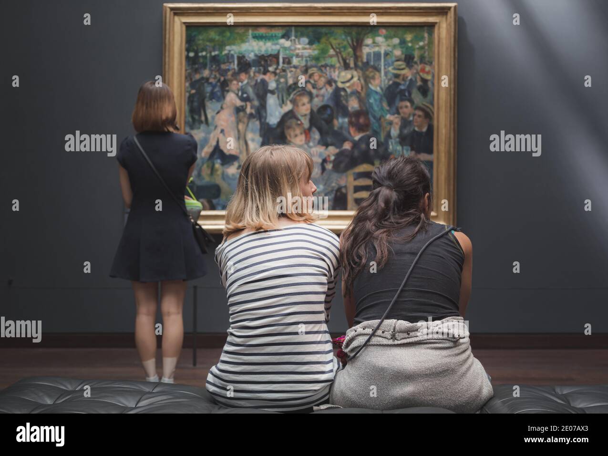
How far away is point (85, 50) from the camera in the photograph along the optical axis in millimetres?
6873

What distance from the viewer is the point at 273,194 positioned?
275 centimetres

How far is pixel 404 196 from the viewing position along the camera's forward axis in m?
2.74

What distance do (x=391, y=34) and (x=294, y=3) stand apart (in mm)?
1020

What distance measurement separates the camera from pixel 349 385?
255 centimetres

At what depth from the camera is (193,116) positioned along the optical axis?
685cm

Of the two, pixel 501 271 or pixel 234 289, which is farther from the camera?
pixel 501 271

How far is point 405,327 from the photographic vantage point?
8.18 ft

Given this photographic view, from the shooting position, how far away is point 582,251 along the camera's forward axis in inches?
272

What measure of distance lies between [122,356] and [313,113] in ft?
9.90

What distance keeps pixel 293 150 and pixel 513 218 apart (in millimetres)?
4689

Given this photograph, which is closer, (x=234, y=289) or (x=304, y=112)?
(x=234, y=289)

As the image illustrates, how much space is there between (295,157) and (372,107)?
168 inches

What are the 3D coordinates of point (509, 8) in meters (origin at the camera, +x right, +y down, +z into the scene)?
(2.07, -2.22, 6.86)

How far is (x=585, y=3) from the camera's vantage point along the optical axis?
22.7ft

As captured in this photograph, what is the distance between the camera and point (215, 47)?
6.83 meters

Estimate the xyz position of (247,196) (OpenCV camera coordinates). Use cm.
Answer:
(-23, -13, 279)

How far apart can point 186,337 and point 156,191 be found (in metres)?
2.68

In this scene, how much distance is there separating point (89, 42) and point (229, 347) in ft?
17.0

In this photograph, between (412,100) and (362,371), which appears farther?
(412,100)

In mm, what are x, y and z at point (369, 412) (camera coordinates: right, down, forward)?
(223, 630, 2319)
